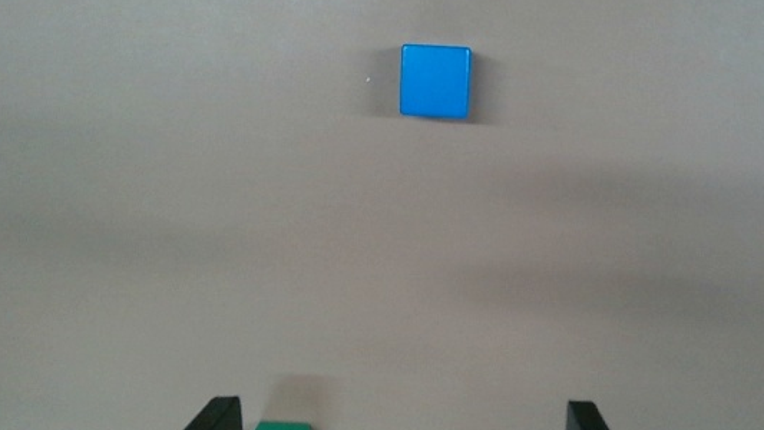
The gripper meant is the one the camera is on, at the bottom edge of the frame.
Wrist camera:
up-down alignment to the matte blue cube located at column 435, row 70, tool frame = Up: 13 cm.
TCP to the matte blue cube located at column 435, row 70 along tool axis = 24 cm.
